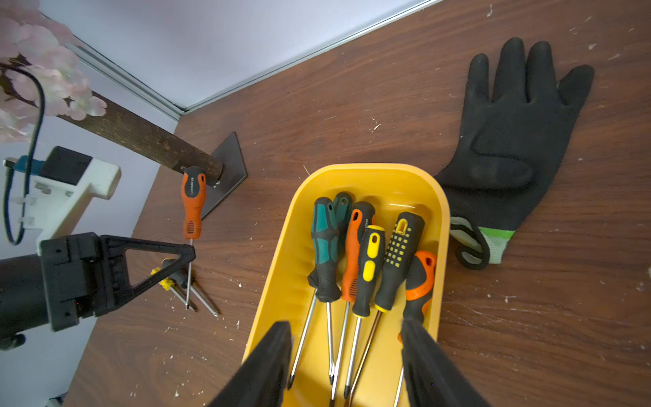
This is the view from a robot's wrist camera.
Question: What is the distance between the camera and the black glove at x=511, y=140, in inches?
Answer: around 8.7 in

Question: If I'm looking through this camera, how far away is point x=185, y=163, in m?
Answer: around 0.416 m

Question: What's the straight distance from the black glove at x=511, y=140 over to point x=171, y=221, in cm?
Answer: around 64.4 cm

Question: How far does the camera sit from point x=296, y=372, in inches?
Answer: around 10.0 in

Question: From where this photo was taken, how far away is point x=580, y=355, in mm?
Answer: around 163 mm

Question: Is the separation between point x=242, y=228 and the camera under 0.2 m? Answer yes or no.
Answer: no

